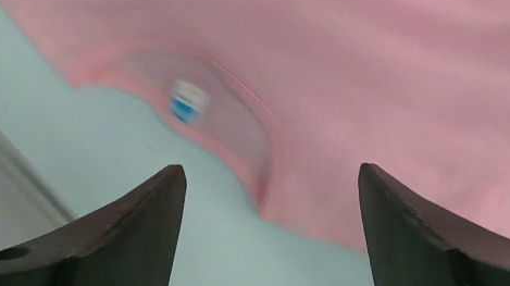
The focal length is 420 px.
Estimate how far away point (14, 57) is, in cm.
34.0
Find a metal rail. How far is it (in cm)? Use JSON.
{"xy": [4, 150], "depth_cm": 37.1}
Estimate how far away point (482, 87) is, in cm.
26.5
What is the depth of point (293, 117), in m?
0.30
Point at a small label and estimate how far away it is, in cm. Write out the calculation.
Pixel: (186, 100)
Endpoints: (171, 95), (202, 110)
Size in pixels = sqrt((202 - 171)**2 + (110 - 95)**2) = 34 px
True size ~ 2.7 cm
Depth = focal length * true size / size in pixels = 420 * 2.7 / 34 = 33.4 cm
